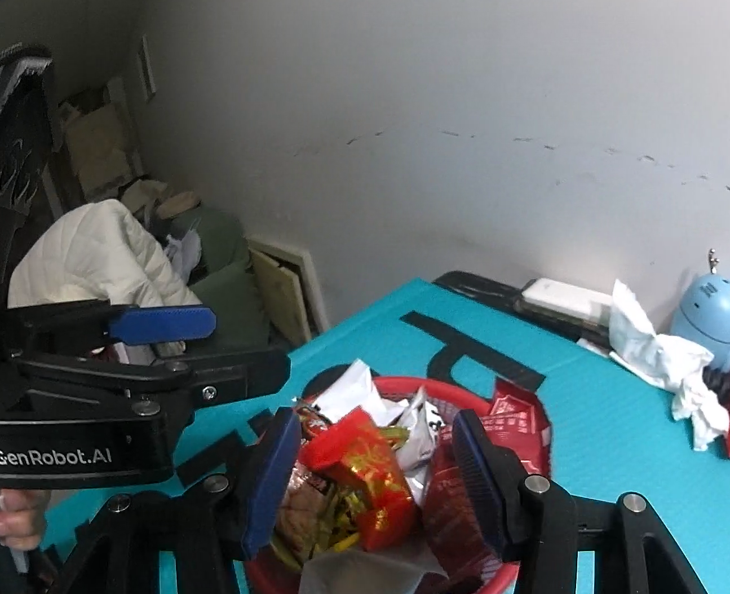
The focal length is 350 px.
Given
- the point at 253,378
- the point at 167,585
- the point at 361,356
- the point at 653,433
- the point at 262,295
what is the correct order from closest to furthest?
the point at 253,378
the point at 167,585
the point at 653,433
the point at 361,356
the point at 262,295

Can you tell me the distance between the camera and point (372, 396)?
0.210 m

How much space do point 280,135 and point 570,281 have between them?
2.153 feet

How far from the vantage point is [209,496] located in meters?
0.067

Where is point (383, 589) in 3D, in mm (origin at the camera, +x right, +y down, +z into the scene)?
(6, 108, 95)

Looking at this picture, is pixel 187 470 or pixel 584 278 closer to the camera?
pixel 187 470

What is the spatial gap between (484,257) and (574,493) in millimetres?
344

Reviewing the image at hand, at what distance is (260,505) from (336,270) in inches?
28.83

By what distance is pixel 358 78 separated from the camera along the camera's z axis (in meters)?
0.477

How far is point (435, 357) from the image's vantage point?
0.331 meters

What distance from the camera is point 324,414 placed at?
0.639 ft

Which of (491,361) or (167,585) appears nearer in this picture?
(167,585)

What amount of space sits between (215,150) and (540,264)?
1.080m

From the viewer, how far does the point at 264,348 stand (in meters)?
0.122

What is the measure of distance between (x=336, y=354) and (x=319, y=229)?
47.0 centimetres

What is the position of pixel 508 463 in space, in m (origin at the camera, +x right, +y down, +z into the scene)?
(0.040, 0.045, 0.082)

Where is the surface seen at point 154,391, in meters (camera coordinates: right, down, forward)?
(-0.060, 0.025, 0.082)

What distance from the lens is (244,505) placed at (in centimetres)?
6.7

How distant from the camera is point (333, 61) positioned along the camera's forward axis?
0.493m

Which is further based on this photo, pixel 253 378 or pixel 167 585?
pixel 167 585

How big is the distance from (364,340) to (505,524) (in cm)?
31.1

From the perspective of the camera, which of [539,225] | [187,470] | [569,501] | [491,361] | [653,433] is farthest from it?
[539,225]

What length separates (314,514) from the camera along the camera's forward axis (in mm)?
143
